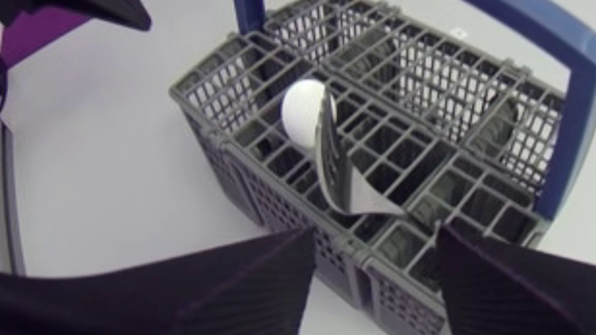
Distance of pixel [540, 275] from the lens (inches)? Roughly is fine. 3 in.
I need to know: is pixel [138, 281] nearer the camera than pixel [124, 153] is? Yes.
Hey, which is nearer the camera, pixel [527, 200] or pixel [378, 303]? Pixel [527, 200].
